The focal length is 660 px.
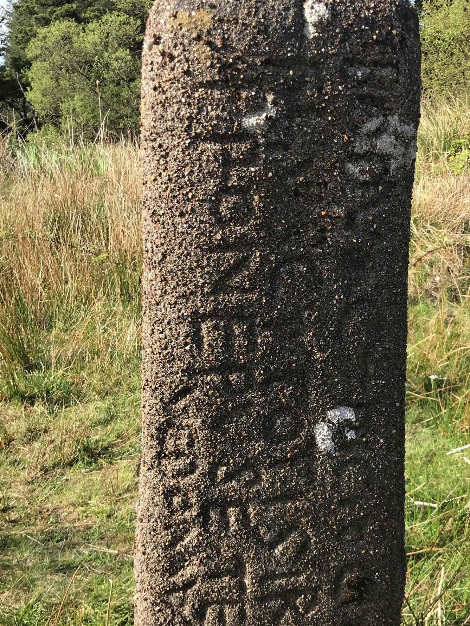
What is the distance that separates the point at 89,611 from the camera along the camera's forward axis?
2.17m

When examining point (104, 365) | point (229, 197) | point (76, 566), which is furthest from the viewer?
point (104, 365)

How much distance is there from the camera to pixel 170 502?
1351 millimetres

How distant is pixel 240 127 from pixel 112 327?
10.1ft

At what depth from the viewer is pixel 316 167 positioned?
4.28 feet

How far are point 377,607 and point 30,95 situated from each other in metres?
13.5

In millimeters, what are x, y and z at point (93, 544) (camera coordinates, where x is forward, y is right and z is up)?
(2624, -560, -920)

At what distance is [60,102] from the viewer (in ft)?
41.8

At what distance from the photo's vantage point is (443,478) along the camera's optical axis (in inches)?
109

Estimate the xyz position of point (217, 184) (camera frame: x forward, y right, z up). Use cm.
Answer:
(127, -3, 24)

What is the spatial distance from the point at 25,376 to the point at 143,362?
8.31ft

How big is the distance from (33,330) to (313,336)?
2973 mm

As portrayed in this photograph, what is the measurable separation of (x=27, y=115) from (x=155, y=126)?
13.7 m

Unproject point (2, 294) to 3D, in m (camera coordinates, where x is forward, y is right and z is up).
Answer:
(4.13, -1.42, 0.11)

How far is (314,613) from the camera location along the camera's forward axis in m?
1.38

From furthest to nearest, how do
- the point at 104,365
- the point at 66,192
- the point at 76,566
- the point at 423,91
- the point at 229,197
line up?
1. the point at 423,91
2. the point at 66,192
3. the point at 104,365
4. the point at 76,566
5. the point at 229,197

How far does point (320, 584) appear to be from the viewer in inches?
54.4

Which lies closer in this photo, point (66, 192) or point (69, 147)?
point (66, 192)

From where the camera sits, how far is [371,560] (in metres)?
1.41

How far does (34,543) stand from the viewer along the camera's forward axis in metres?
2.61

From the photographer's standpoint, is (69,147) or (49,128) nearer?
(69,147)

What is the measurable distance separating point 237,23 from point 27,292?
3204 millimetres

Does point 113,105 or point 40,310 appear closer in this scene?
point 40,310
